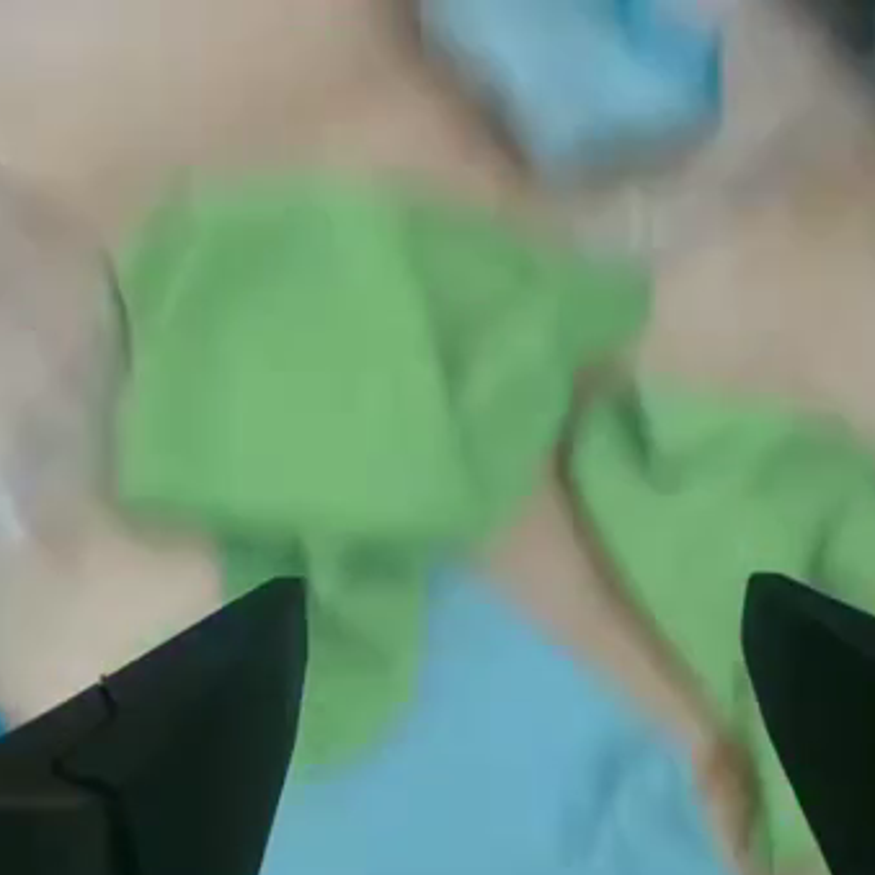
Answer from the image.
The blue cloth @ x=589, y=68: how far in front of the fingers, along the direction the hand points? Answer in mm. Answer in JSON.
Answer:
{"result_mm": 357}
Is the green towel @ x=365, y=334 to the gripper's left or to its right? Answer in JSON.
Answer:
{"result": "left"}
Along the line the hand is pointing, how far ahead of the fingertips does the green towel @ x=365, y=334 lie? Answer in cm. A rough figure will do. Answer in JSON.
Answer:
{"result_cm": 23}
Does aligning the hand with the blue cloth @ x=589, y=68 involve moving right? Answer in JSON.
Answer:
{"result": true}
